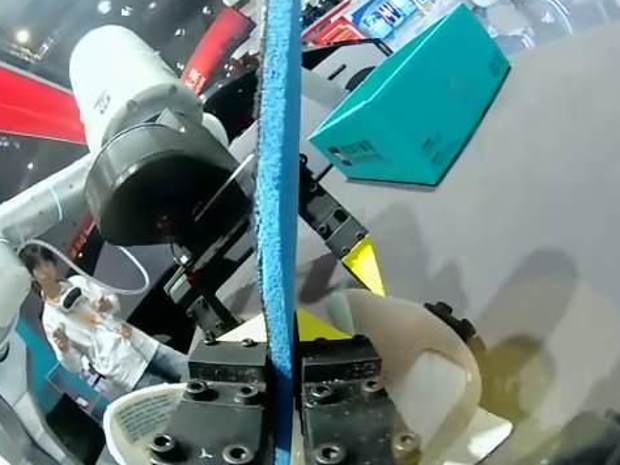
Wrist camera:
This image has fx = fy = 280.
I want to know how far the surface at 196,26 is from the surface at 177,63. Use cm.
107cm
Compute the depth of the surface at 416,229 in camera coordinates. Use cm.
31cm
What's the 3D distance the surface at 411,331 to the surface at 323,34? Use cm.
762cm
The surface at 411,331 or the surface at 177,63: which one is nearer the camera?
The surface at 411,331
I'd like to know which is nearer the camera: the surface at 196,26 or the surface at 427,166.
The surface at 427,166
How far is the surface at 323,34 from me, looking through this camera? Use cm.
578cm
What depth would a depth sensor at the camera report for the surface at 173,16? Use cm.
422cm
